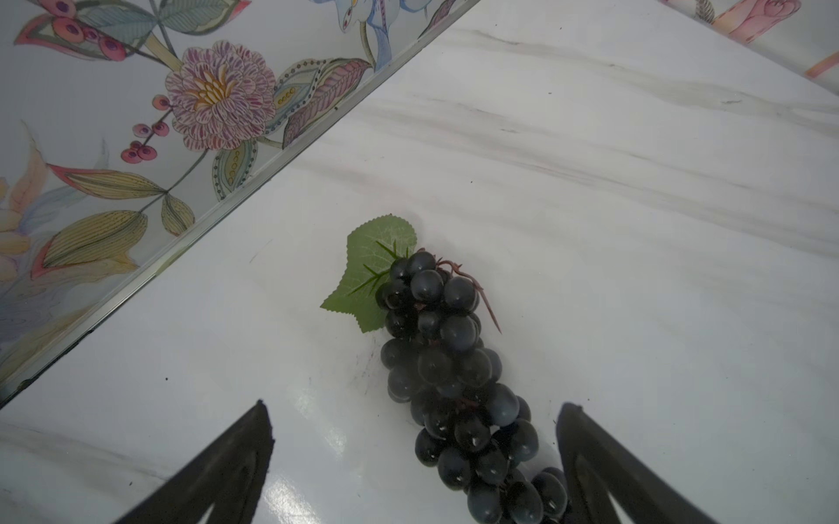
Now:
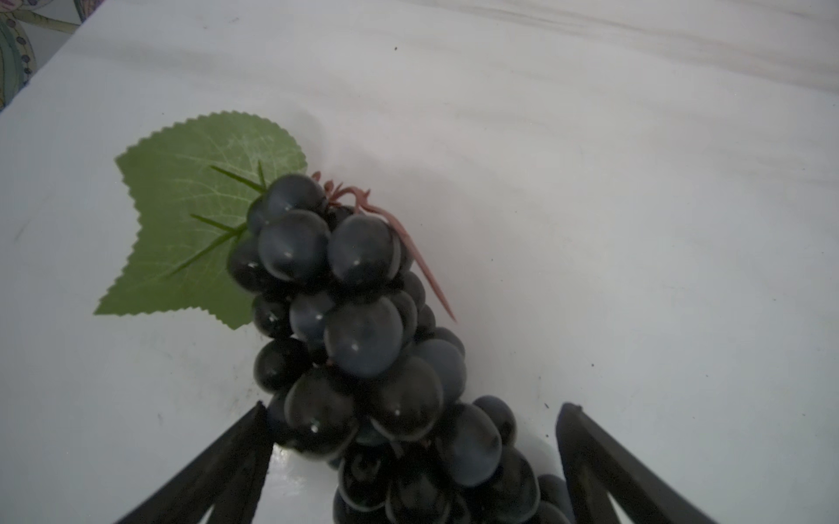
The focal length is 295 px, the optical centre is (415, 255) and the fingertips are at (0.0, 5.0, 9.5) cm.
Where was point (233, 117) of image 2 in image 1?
[389, 217]
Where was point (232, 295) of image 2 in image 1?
[368, 311]
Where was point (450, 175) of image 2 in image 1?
[499, 259]
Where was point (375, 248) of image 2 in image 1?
[467, 293]
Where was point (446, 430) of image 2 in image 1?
[490, 394]
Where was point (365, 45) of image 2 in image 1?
[454, 179]
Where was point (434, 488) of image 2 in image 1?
[482, 424]
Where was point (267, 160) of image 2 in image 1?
[398, 239]
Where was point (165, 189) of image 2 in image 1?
[358, 251]
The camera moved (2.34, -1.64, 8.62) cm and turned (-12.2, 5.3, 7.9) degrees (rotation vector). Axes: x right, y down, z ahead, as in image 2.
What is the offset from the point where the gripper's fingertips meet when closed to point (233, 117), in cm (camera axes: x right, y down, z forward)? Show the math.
Same point in image 1: (389, 217)
Lens distortion: small
Corrected for the turn = (389, 217) rotated by (12.2, -5.3, -7.9) degrees = (349, 156)
Disparity in x = 349 − 233 = 116 px
Pixels from centre = 349 − 415 = -66 px
Depth = (focal length × move right − pixels from centre × move ahead) / disparity = (295 × 2.34 − (-66) × 8.62) / 116 = (690.3 − (-568.92)) / 116 = 1259.22 / 116 = 10.9 cm
Right of the camera ≈ -6.7 cm
Down from the camera ≈ -4.8 cm
From the fingertips = (right, down, depth) − fingertips = (-6.7, -4.8, 10.9) − (0.0, 5.0, 9.5) = (-6.7, -9.8, 1.4) cm
Between the fingers? no
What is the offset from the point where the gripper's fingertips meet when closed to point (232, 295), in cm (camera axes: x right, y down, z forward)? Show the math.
Same point in image 1: (368, 311)
Lens distortion: small
Corrected for the turn = (368, 311) rotated by (12.2, -5.3, -7.9) degrees = (345, 256)
Disparity in x = 345 − 232 = 113 px
Pixels from centre = 345 − 415 = -70 px
Depth = (focal length × move right − pixels from centre × move ahead) / disparity = (295 × 2.34 − (-70) × 8.62) / 113 = (690.3 − (-603.4)) / 113 = 1293.7 / 113 = 11.4 cm
Right of the camera = (x − centre x) × depth / focal length = (232 − 415) × 11.4 / 295 = -7.1 cm
Down from the camera = (y − centre y) × depth / focal length = (295 − 255) × 11.4 / 295 = 1.5 cm
From the fingertips = (right, down, depth) − fingertips = (-7.1, 1.5, 11.4) − (0.0, 5.0, 9.5) = (-7.1, -3.5, 1.9) cm
Between the fingers? no
